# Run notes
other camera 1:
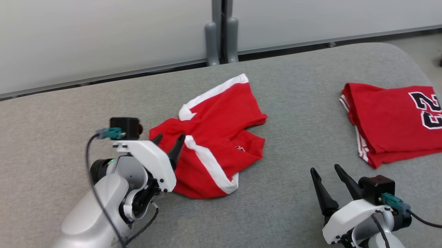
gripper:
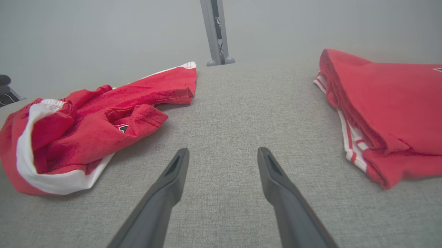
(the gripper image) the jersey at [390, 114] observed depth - 15cm
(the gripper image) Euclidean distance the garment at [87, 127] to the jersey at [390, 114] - 30cm
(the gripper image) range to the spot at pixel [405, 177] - 14cm
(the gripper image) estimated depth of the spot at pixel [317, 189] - 14cm
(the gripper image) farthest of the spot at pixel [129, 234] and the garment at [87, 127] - the garment at [87, 127]
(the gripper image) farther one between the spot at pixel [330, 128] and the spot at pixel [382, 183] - the spot at pixel [330, 128]
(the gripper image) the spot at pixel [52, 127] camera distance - 18cm
